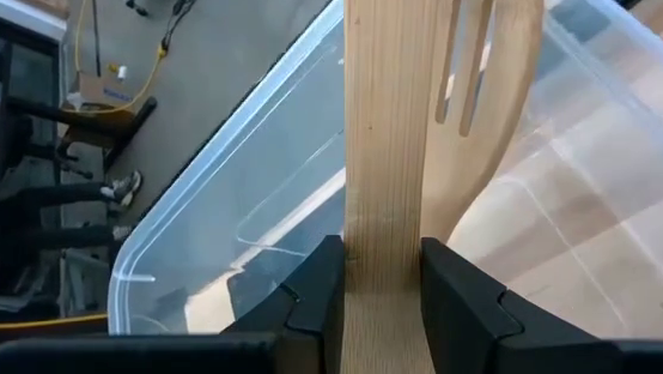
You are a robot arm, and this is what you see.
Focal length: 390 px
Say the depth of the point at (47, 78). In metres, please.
~4.20 m.

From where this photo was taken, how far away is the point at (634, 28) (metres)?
~0.21 m.

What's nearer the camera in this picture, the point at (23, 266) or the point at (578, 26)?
The point at (578, 26).

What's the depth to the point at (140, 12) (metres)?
~3.28 m.

